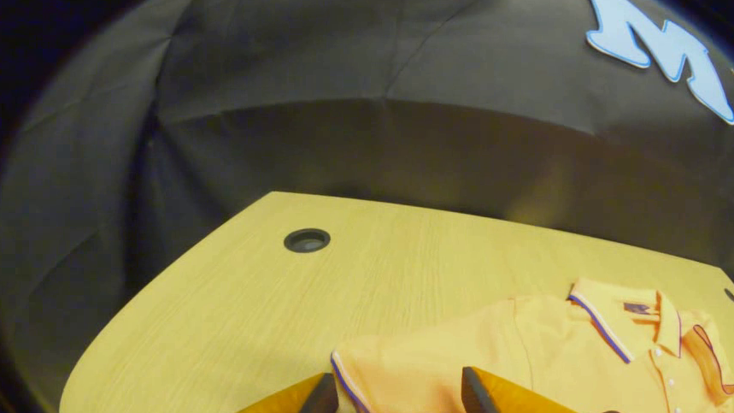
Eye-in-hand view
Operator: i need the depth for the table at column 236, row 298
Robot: 20.6 centimeters.
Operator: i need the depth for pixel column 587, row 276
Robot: 24.6 centimeters.
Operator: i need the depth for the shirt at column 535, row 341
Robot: 16.7 centimeters.
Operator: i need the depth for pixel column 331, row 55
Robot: 38.4 centimeters.
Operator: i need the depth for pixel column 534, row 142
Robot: 33.4 centimeters.
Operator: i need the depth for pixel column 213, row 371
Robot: 13.6 centimeters.
